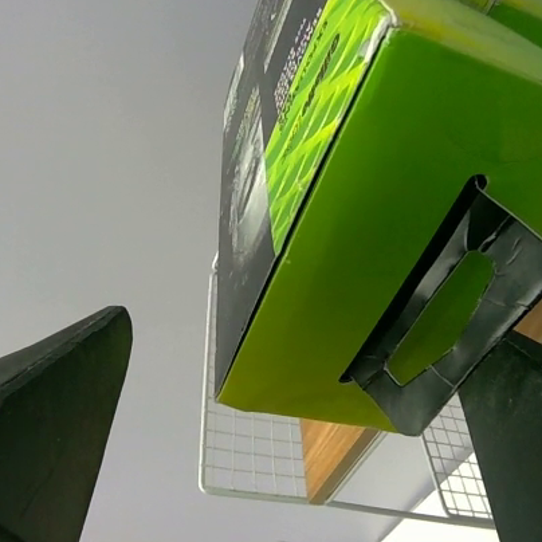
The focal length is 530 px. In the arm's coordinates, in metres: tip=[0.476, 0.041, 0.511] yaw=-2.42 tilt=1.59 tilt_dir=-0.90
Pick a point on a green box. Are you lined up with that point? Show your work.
Green box: at (380, 94)
Spot straight below the gripper: (279, 310)
Gap right in the image ≈ 0.077 m
Gap up in the image ≈ -0.011 m (as if seen from straight overhead; perspective puts the point's pixel above the landing spot)
Image right, in the arm's axes = (cos(yaw), sin(yaw)) = (cos(-2.42), sin(-2.42)) = (-0.751, -0.661)
Image up, in the arm's axes = (-sin(yaw), cos(yaw)) = (0.661, -0.751)
Move = gap right · image right + gap up · image up = 0.077 · (-0.751, -0.661) + (-0.011) · (0.661, -0.751) = (-0.065, -0.043) m
Target = tip + move = (0.476, 0.041) + (-0.065, -0.043) = (0.411, -0.002) m
Length of the move = √((-0.065)² + (-0.043)²) = 0.078 m
Lined up (within 0.02 m)? 0.078 ≥ 0.02, so no
